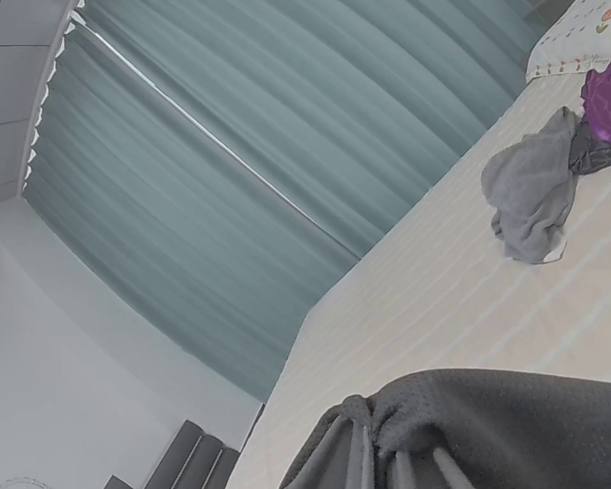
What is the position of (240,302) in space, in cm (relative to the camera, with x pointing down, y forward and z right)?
(38.8, 225.2, -44.9)

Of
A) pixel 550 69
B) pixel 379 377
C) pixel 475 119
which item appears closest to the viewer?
pixel 379 377

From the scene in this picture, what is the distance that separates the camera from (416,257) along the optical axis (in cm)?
88.8

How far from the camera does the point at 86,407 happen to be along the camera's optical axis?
213.1cm

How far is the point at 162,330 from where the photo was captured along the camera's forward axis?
2.611 meters

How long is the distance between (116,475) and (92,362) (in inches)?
33.24

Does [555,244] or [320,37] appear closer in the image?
[555,244]

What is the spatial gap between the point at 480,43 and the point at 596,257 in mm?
1435

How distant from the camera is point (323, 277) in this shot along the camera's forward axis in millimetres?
1988

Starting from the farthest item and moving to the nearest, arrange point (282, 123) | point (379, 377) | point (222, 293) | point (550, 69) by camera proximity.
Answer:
point (222, 293) > point (282, 123) > point (550, 69) > point (379, 377)

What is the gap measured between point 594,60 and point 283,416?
4.265 ft

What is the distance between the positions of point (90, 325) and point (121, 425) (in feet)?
2.515

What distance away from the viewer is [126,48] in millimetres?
1766

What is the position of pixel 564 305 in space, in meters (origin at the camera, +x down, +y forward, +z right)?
(0.075, 0.314, 0.307)

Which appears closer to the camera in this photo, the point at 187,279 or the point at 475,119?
the point at 475,119

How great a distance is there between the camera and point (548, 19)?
1.060 metres

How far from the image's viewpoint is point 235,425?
2.432m

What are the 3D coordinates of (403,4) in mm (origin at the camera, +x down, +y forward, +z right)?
(-1136, 1295, 415)

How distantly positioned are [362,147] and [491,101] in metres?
0.689

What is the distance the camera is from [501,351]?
1.209 feet

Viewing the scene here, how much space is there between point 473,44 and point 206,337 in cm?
256.1

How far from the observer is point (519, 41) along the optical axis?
3.923ft

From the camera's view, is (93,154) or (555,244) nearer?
(555,244)
